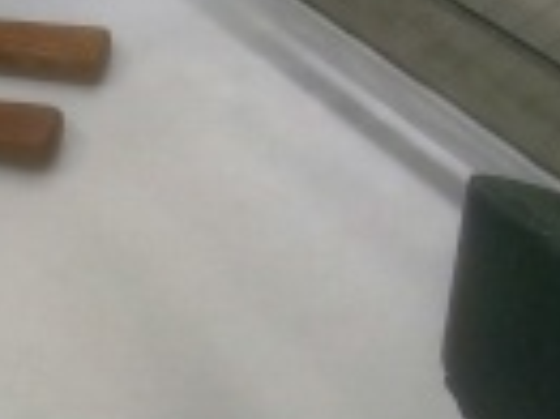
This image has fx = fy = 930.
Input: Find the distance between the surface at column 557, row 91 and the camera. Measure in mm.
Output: 229 mm
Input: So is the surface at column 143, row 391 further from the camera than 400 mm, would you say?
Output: no
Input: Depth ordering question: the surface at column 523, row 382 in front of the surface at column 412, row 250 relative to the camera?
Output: yes
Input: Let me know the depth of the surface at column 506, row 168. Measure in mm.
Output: 250 mm
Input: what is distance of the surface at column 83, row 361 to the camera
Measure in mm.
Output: 205 mm
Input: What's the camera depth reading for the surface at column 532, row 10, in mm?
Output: 283 mm
